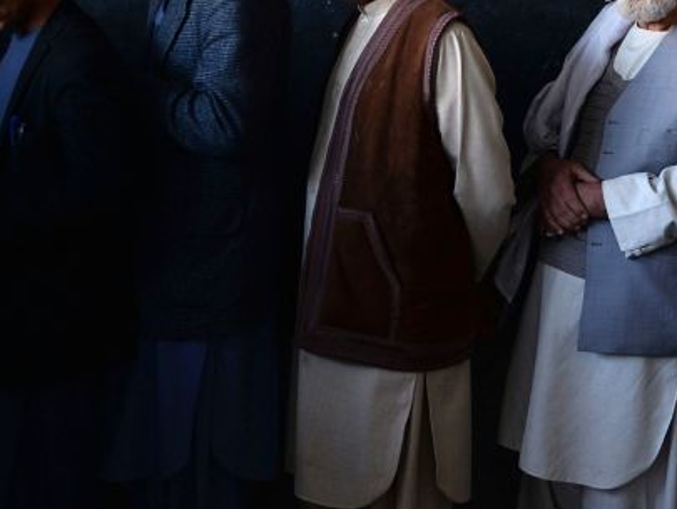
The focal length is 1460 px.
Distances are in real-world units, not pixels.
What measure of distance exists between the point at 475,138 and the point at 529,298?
0.45 meters

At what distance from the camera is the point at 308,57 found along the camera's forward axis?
11.6 ft

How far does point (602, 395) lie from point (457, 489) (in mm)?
343

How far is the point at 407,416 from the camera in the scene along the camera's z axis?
2838mm

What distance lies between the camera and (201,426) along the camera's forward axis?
9.54 feet

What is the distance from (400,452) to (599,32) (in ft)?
3.14

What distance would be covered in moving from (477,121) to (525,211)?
0.38m

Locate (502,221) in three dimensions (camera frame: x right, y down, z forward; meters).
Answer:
(0.32, -0.06, 2.84)

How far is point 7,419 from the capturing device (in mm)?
2896

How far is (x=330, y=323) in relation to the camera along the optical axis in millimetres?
2835

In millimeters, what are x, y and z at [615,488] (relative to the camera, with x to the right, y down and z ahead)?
(545, 458, 2861)

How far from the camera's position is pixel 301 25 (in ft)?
11.6

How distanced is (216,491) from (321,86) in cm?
94

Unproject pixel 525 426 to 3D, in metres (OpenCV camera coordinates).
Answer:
(0.38, 0.35, 2.97)

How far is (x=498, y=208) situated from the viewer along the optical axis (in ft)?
9.21

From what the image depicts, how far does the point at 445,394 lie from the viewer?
2.88 metres

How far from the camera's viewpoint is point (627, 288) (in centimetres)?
280

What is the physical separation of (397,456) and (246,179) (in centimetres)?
61
